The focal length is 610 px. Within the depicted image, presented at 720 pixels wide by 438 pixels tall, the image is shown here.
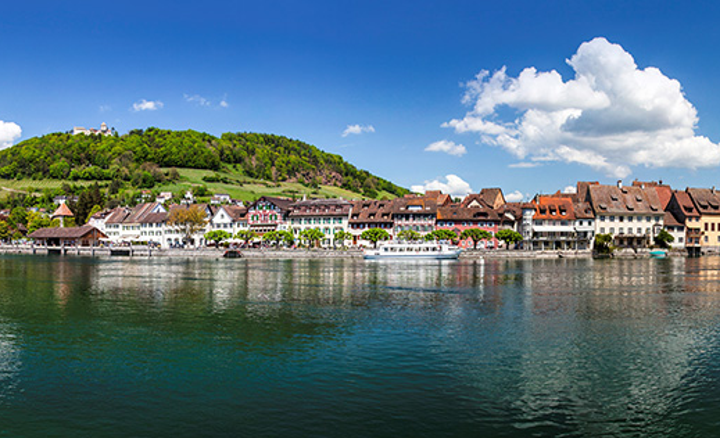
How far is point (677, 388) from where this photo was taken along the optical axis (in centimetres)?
1674

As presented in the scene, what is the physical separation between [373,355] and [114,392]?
8.45 metres

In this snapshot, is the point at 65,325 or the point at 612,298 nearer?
the point at 65,325

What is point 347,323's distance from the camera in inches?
1064

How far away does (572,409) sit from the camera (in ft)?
48.1

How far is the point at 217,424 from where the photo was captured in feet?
43.2

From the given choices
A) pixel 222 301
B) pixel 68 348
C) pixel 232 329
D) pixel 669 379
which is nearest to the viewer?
pixel 669 379

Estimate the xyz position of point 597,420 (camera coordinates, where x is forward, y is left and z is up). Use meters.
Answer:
(13.89, -5.36, -4.60)

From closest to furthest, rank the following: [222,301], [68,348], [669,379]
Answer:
[669,379]
[68,348]
[222,301]

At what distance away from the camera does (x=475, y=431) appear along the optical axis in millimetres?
12993

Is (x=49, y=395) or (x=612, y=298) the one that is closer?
(x=49, y=395)

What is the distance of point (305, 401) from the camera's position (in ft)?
49.1

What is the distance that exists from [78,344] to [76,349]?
1.11m

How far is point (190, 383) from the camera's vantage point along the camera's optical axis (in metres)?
16.5

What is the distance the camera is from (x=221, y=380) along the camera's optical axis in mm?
16824

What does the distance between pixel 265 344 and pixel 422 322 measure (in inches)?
328

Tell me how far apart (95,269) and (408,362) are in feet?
195

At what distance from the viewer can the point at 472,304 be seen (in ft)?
113

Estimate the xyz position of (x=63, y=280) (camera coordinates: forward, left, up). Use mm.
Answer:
(51345, 25881, -5415)

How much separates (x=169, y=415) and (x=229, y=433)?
1993mm

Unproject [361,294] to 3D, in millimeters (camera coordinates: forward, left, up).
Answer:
(39940, -53, -5042)

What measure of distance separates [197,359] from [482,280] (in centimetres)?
3599

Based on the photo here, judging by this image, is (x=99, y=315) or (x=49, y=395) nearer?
(x=49, y=395)
